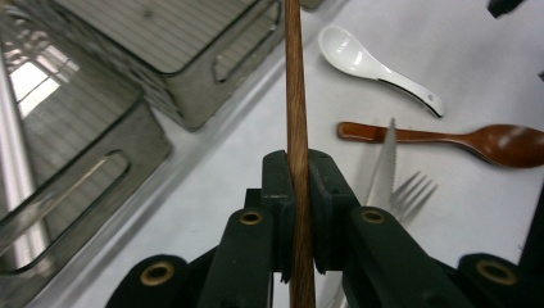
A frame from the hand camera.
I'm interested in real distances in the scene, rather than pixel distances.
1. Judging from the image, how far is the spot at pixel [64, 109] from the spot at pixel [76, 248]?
About 12.0 cm.
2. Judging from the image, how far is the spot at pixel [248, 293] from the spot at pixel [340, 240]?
About 3.5 cm.
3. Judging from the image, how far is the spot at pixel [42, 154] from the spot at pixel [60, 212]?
About 5.2 cm.
